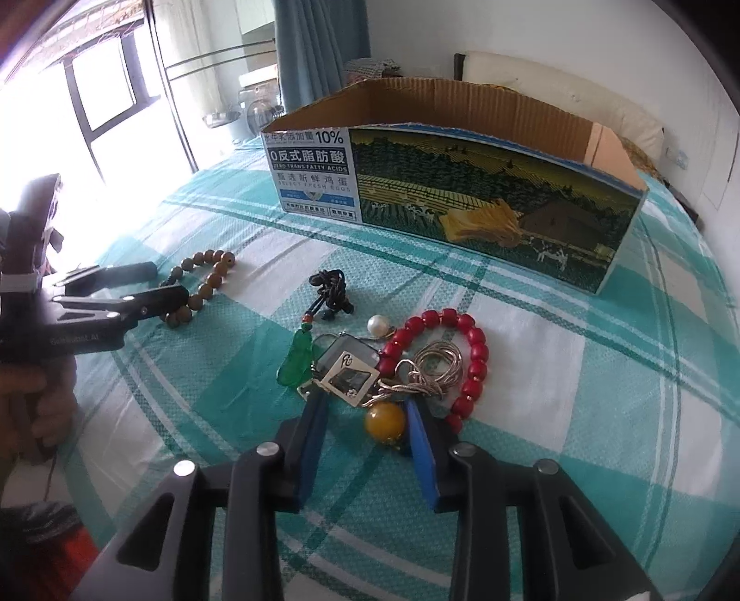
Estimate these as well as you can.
> Do you think the spot at pixel column 145, row 393 or the spot at pixel column 420, row 415 is closer to the camera?
the spot at pixel column 420, row 415
> Which sits in front relative to the camera, the amber bead @ column 385, row 423 or the cardboard box @ column 463, row 194?
the amber bead
> Compare the depth of the spot at pixel column 245, row 423 and the spot at pixel column 410, row 505. Which is farther?
the spot at pixel column 245, row 423
